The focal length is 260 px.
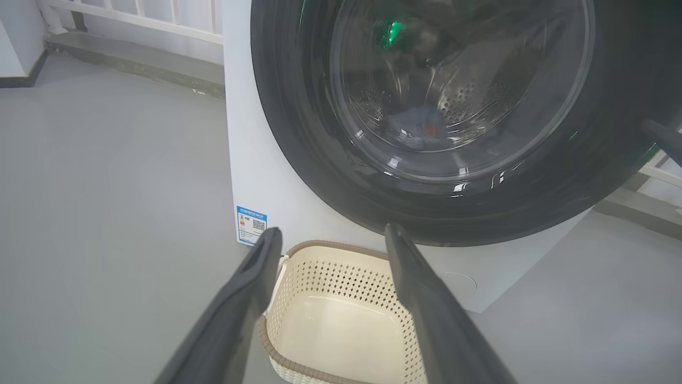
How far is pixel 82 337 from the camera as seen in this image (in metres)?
0.387

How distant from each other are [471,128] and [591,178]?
15.0 centimetres

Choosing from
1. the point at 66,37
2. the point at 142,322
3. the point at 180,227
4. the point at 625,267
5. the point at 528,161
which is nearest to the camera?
the point at 528,161

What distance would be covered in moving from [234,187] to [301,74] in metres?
0.252

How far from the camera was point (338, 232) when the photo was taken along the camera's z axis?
0.490m

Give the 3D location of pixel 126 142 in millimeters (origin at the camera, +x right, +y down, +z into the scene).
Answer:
(-667, -139, 771)

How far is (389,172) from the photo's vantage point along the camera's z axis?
39.5 cm

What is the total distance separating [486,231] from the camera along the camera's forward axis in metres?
0.368

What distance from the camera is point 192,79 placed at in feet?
3.471

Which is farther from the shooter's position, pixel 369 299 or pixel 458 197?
pixel 369 299

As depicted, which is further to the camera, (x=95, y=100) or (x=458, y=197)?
(x=95, y=100)

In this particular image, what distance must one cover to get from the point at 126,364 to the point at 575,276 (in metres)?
1.081

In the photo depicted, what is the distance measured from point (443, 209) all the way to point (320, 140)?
206 mm

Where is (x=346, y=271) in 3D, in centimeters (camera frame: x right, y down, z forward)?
(0.7, 16.7, 50.7)

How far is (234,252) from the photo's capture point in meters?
0.576

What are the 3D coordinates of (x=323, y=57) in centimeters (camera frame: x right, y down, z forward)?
(-2.5, -16.9, 33.4)

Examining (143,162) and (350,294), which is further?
(143,162)

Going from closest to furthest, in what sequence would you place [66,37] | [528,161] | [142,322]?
[528,161], [142,322], [66,37]

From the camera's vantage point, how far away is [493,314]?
0.575 meters

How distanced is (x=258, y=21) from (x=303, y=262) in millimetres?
381

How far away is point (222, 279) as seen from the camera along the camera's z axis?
0.519 meters

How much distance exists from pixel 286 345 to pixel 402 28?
0.524 metres

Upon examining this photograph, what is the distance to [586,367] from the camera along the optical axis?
1.680ft
